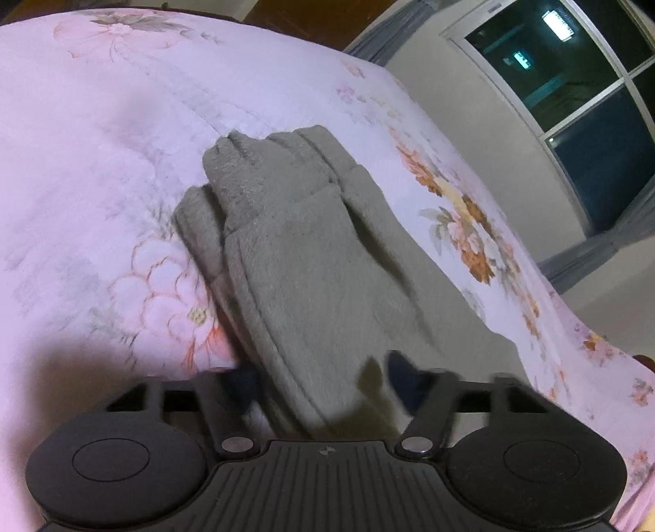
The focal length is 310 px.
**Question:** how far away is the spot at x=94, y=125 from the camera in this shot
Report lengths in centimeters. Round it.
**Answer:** 11 cm

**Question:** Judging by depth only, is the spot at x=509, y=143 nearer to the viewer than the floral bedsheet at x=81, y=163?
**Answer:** no

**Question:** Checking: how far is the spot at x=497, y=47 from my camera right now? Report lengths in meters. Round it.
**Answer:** 1.22 m

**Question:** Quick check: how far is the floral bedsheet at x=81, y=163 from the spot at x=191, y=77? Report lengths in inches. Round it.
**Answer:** 5 in

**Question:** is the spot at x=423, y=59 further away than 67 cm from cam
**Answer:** yes

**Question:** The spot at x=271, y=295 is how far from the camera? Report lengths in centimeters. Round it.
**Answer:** 12 cm

